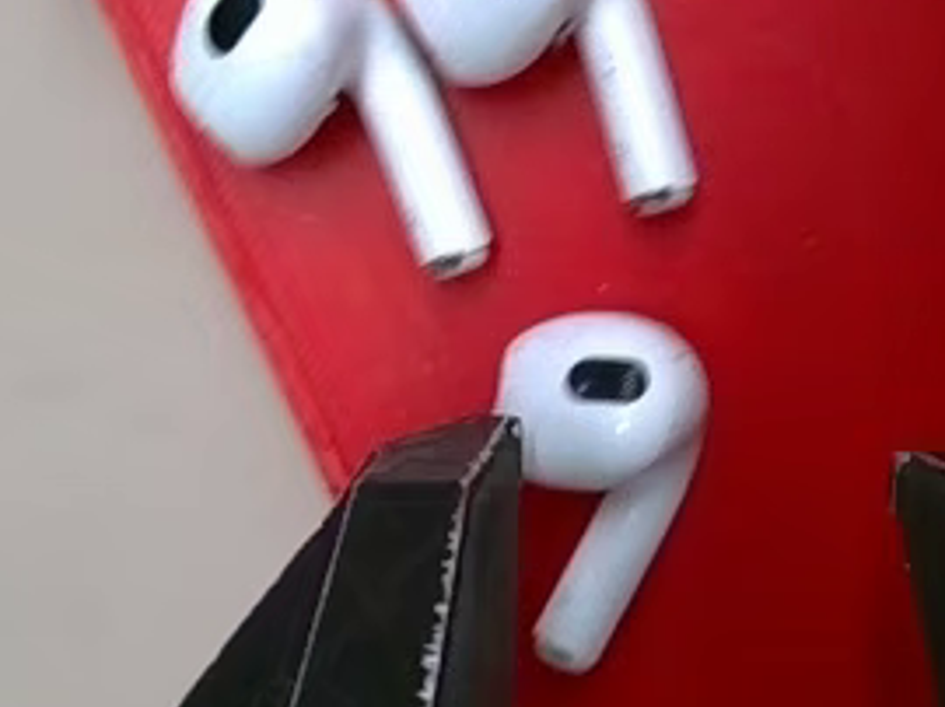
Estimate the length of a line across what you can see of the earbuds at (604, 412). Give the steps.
Actual span: about 2.4 cm
Edges: (588, 311), (634, 591)
Span in pixels = sqrt((634 - 588)^2 + (591 - 311)^2) = 284 px
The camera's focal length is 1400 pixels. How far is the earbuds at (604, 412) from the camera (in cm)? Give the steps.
Depth = focal length * actual span / span in pixels = 1400 * 2.4 / 284 = 11.8 cm
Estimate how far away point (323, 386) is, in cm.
12.0
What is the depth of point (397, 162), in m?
0.119
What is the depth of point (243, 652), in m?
0.069
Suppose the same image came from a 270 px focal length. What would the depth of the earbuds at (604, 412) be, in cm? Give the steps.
Depth = focal length * actual span / span in pixels = 270 * 2.4 / 284 = 2.3 cm
